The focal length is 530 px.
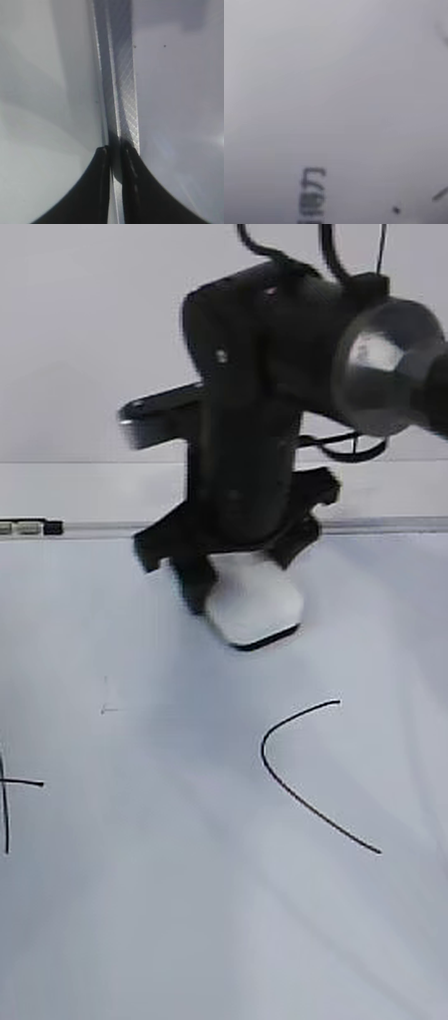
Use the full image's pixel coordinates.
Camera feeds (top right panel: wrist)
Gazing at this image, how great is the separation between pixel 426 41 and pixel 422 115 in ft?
0.044

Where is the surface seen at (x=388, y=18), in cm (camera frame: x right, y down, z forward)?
(0.9, -1.7, 9.5)

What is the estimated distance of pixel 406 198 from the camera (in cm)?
9.9

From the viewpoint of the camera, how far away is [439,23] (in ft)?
0.313

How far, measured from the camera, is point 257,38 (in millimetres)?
94

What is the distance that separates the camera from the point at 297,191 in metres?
0.097

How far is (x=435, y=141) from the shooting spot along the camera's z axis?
0.098 metres

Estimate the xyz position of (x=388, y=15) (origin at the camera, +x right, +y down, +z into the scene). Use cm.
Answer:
(0.9, -1.7, 9.5)

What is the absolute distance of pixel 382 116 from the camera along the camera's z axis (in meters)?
0.097

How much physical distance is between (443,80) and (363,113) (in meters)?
0.015

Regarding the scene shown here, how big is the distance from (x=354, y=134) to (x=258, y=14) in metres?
0.027

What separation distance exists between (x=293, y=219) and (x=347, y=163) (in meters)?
0.014

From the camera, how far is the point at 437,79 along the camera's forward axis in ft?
0.317

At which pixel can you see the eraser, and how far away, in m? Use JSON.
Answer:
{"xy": [310, 107], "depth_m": 0.096}

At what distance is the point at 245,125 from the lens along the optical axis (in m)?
0.095
